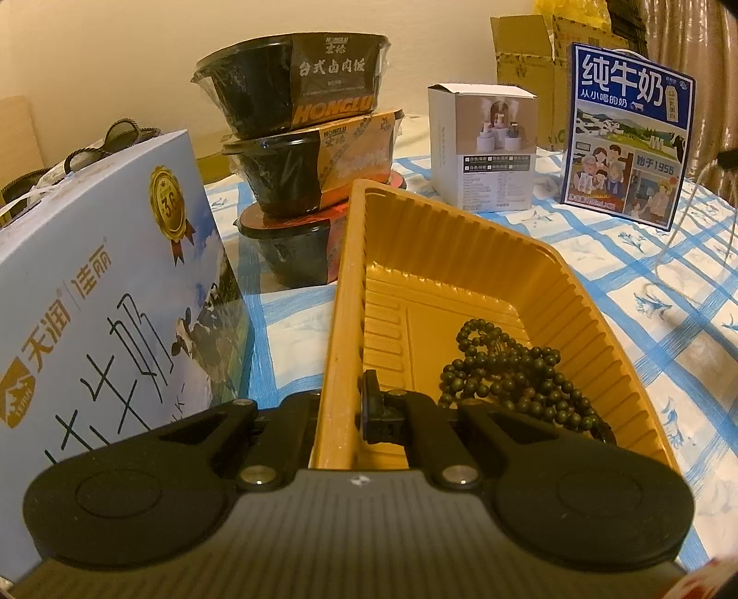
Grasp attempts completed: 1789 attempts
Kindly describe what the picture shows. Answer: The picture shows a gripper in front of a yellow container holding a string of dark beads, surrounded by packaged food bowls and several boxes.
What's the distance to the dark blue milk box located at 627,138 from the camera position? Answer: Estimated at 37.3 centimeters.
What depth would a depth sensor at the camera report for the yellow tray located at 461,249? Answer: Its depth is about 30.0 centimeters.
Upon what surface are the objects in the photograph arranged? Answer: The objects are arranged on a table covered with a cloth.
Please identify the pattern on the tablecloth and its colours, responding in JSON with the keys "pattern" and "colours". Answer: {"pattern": "checked bands with floral motifs", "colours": ["blue", "white"]}
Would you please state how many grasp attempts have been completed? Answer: A total of 1789 grasp attempts have been completed.
